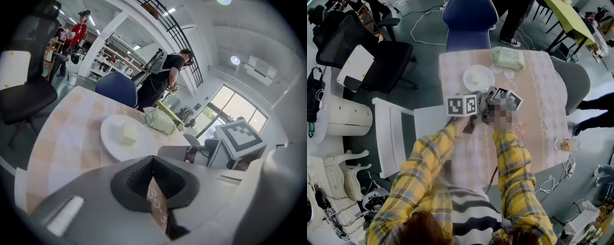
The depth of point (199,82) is 3.94 m.
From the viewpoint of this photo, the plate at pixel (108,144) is 0.11 m away.
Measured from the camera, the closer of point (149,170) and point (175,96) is point (149,170).
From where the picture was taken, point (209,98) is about 3.66 m away.
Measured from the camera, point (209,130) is 3.45 m away.
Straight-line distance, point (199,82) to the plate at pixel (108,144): 5.53 m.
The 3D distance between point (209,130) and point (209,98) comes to 1.92 m.
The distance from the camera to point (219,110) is 3.29 m.
